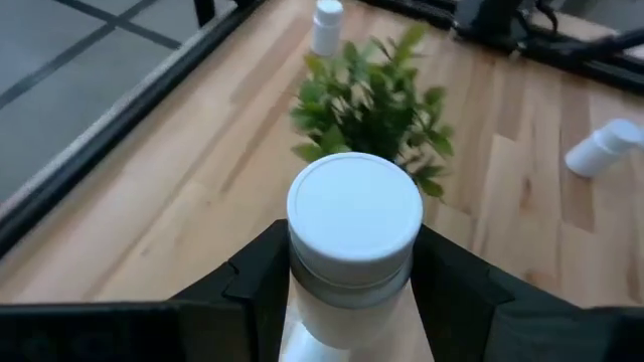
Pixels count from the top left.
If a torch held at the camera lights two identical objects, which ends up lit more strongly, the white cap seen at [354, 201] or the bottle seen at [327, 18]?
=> the white cap
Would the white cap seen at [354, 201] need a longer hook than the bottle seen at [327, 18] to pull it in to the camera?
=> no
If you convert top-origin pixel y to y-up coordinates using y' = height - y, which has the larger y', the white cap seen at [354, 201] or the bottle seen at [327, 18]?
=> the bottle
